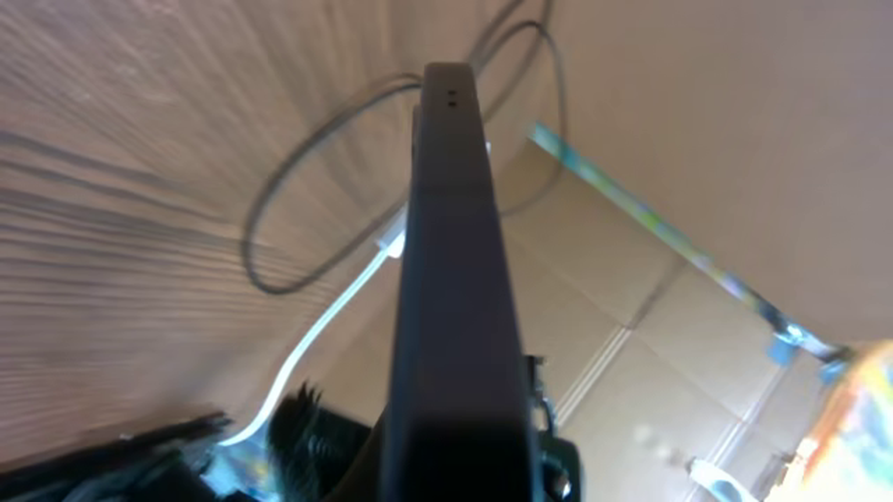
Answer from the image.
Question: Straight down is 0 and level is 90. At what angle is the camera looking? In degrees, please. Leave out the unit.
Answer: 82

